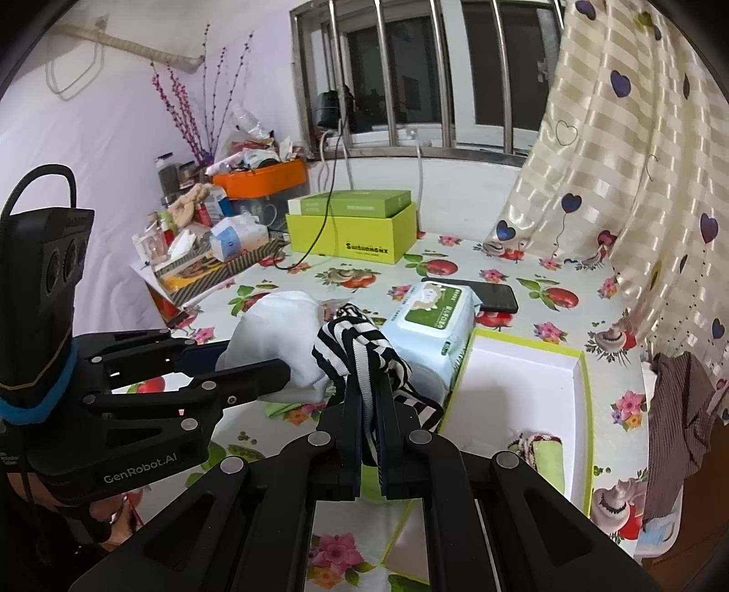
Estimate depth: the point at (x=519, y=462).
In this image, the depth of the point at (x=519, y=462) is roughly 2.4 in.
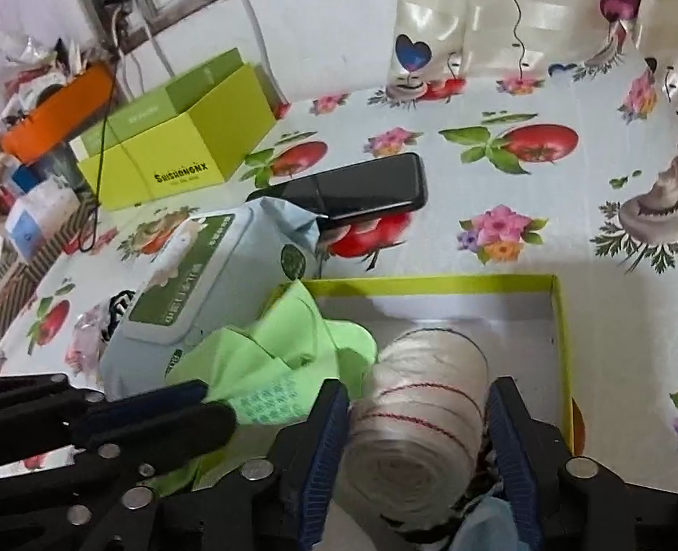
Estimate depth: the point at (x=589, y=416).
In this image, the depth of the point at (x=589, y=416) is roughly 6.0 in.
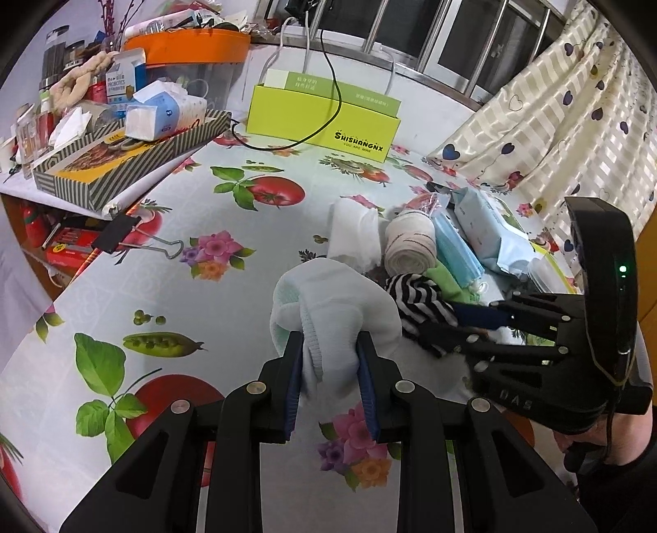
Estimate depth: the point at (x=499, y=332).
In this image, the depth of the point at (x=499, y=332) is roughly 8.4 in.
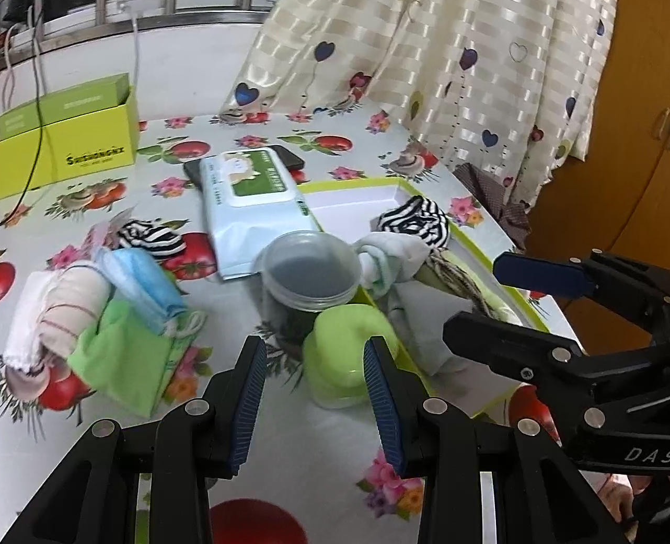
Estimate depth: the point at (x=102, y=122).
In this image, the depth of the point at (x=102, y=122) is roughly 12.5 in.
